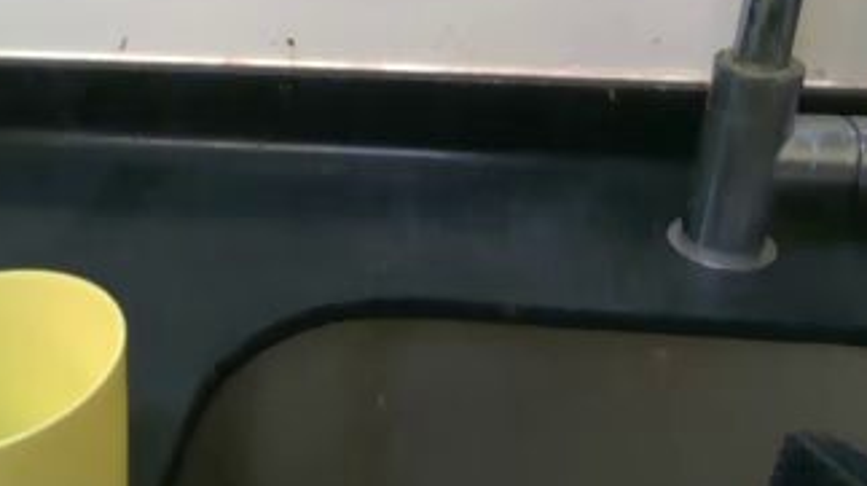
- the faucet at [774, 9] fingertip range (centimeters): 32.9
